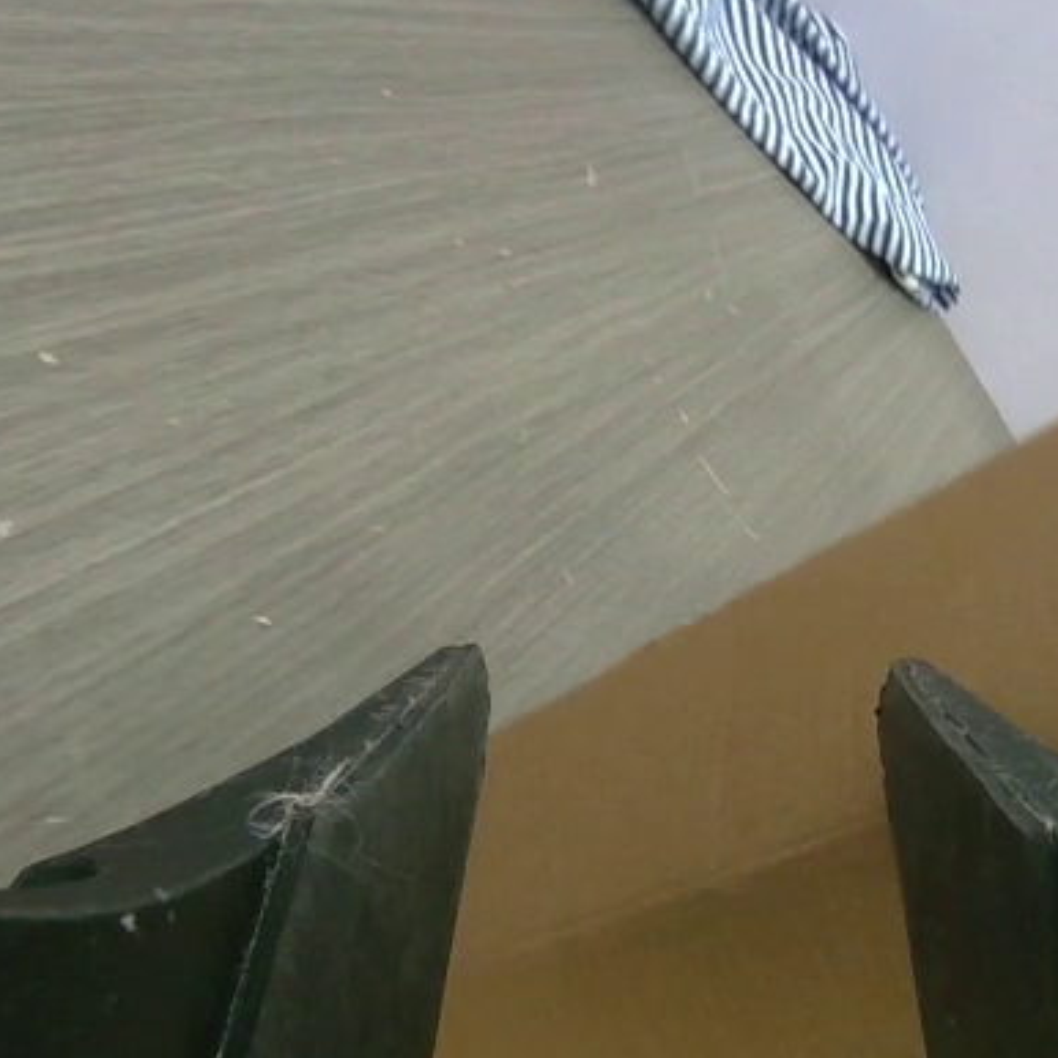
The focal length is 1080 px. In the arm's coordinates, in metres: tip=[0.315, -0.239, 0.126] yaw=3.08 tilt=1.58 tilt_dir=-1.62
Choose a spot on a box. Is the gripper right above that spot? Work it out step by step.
Box: at (678, 1010)
Where the gripper would land: (255, 884)
Error right in the picture ≈ 0.041 m
Error up in the picture ≈ -0.030 m
Picture right, in the arm's axes = (cos(yaw), sin(yaw)) = (cos(3.08), sin(3.08)) = (-0.998, 0.062)
Picture up, in the arm's axes = (-sin(yaw), cos(yaw)) = (-0.062, -0.998)
Move = error right × picture right + error up × picture up = 0.041 × (-0.998, 0.062) + (-0.030) × (-0.062, -0.998) = (-0.039, 0.032) m
Goal = tip + move = (0.315, -0.239) + (-0.039, 0.032) = (0.276, -0.207) m
Distance to move = √((-0.039)² + 0.032²) = 0.050 m
Lined up (within 0.02 m)? 0.050 ≥ 0.02, so no
